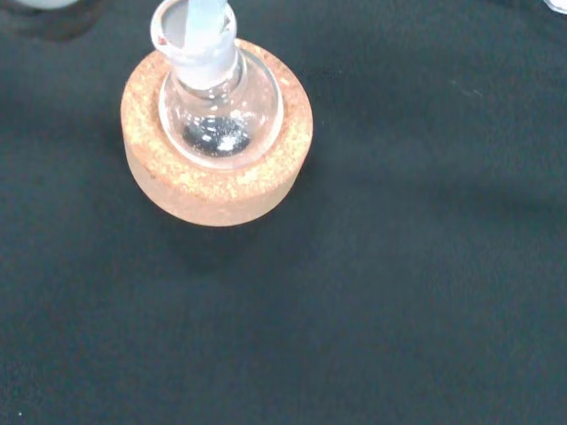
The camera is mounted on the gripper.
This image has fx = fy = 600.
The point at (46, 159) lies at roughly 26cm from the camera.
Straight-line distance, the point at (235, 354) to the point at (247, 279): 3cm.
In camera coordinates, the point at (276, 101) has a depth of 25cm.
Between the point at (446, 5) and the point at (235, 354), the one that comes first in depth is the point at (235, 354).
